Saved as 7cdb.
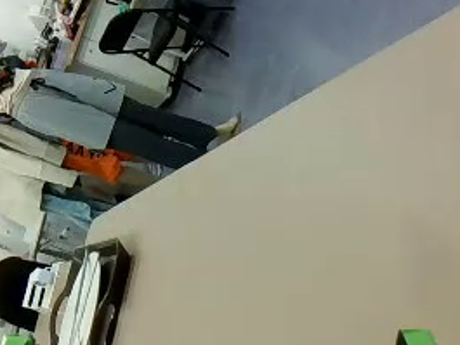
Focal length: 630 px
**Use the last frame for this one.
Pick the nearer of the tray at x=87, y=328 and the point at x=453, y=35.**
the point at x=453, y=35

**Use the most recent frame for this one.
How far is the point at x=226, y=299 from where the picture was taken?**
57.9 cm

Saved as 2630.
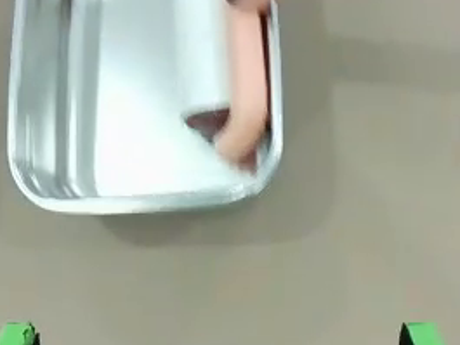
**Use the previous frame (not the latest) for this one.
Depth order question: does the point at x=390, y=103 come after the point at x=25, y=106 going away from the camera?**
no

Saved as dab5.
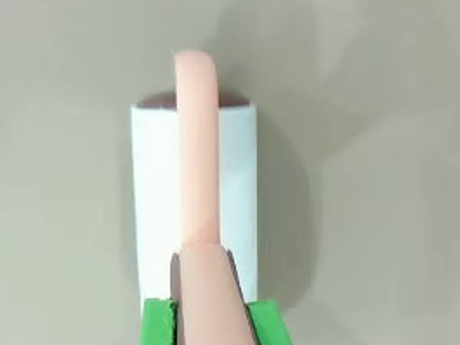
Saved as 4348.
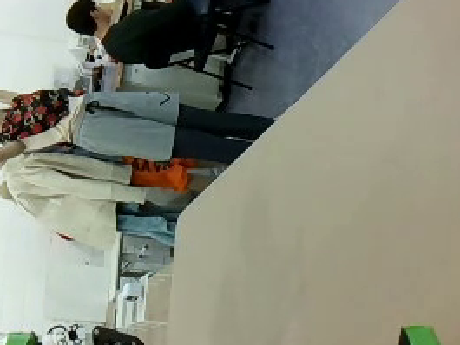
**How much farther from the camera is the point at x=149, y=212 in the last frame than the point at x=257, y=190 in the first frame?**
266.6 cm

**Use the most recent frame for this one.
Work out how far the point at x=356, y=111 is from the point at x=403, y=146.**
10.3 cm

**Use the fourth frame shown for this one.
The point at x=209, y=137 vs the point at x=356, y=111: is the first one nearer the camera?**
no

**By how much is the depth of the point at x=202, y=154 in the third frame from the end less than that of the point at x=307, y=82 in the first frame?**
226.7 cm

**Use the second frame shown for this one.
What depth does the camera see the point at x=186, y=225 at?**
32.4 cm

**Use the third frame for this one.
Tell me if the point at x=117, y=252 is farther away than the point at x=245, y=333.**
yes

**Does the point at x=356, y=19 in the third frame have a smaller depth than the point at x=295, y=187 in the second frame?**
yes

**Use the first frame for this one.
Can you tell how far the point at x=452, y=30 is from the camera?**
39.1 cm

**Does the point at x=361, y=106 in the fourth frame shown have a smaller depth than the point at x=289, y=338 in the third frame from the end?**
no

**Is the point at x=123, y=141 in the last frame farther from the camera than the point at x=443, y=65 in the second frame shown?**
yes

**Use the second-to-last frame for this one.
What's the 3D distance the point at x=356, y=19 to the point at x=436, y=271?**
10.8 cm

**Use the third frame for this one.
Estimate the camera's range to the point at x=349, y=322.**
26.6 cm

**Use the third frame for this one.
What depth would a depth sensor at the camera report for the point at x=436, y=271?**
25.1 cm

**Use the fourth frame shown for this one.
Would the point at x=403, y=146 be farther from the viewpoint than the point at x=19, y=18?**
no

